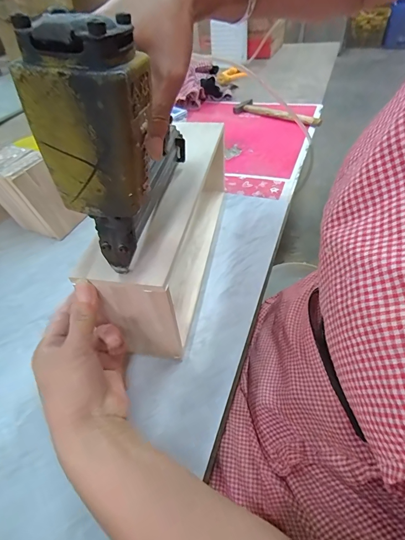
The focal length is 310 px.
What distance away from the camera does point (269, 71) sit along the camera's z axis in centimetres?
114.5

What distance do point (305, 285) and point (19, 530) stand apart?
0.372 meters

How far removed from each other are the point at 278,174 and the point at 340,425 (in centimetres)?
47.4

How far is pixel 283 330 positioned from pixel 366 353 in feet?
0.740

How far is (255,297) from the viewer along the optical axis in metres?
0.400

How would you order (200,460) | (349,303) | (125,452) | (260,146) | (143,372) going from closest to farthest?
(349,303) < (125,452) < (200,460) < (143,372) < (260,146)

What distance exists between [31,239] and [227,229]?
0.324m

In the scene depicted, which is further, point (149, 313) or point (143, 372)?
point (143, 372)

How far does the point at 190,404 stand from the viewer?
31.4 centimetres

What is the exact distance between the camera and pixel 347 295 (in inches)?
6.78

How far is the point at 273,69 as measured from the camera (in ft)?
3.802

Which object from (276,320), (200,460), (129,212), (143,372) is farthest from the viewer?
(276,320)

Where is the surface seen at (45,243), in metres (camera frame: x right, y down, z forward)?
(-0.255, -0.043, 0.511)

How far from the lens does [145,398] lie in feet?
1.060

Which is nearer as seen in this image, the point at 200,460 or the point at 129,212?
the point at 129,212

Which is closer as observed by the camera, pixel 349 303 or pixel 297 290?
pixel 349 303

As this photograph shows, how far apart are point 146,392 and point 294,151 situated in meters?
0.586

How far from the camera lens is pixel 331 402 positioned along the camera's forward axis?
28.6cm

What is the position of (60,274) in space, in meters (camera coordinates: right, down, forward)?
(-0.206, 0.006, 0.457)

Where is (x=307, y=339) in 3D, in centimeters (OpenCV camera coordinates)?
(11.2, 7.4, 33.4)

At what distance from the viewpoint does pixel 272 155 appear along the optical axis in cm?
68.1

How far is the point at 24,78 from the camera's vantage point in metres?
0.152

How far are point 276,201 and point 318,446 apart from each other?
1.288 feet
